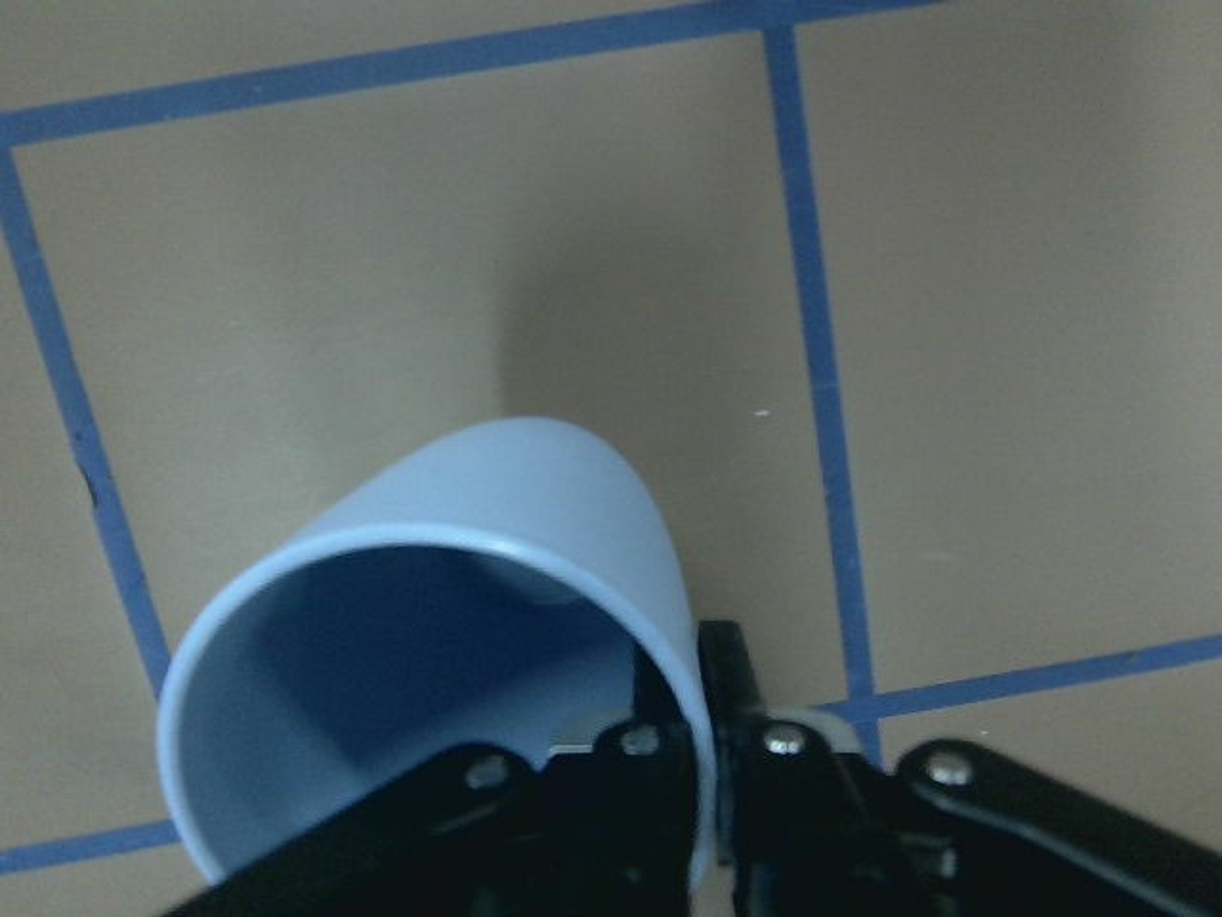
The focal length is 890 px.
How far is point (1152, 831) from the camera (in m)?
0.09
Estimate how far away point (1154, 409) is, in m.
0.30
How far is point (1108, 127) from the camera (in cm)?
28.1
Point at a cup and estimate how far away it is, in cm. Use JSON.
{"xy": [472, 600], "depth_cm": 24.5}
